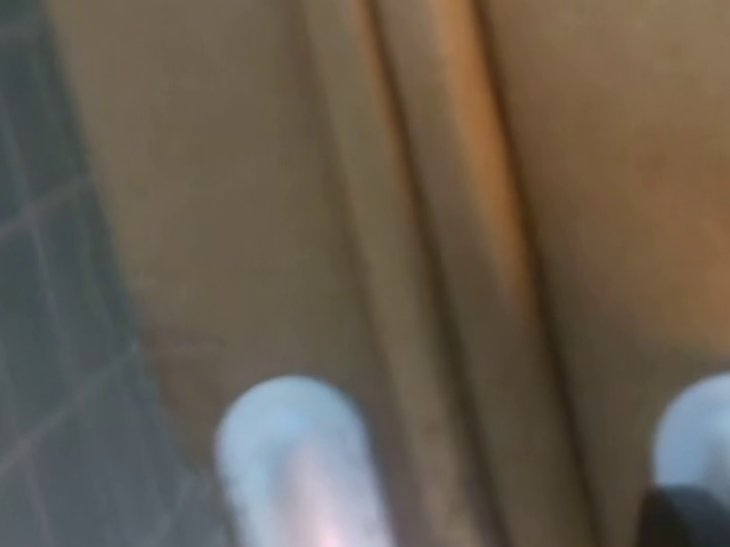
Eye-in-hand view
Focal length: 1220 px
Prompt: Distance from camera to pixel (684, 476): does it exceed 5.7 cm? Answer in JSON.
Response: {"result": true}

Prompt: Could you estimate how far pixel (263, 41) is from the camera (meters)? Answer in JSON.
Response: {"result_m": 0.111}

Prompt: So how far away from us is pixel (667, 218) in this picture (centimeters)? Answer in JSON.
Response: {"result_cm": 11.2}

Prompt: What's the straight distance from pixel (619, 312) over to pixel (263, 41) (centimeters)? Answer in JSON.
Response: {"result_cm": 4.1}

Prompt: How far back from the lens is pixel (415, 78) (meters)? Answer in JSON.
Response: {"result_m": 0.110}

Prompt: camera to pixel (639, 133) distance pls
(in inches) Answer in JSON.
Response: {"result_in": 4.4}

